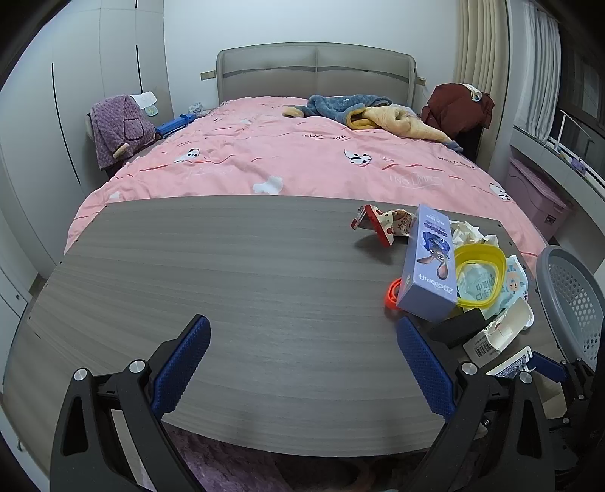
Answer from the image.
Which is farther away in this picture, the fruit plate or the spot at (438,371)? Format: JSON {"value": null}
Where in the image do you see the red snack wrapper, and how far from the camera (in millimetres)? Format: JSON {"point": [382, 223], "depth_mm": 225}
Point to the pink bed, then give the depth in millimetres. Format: JSON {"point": [303, 159], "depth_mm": 578}
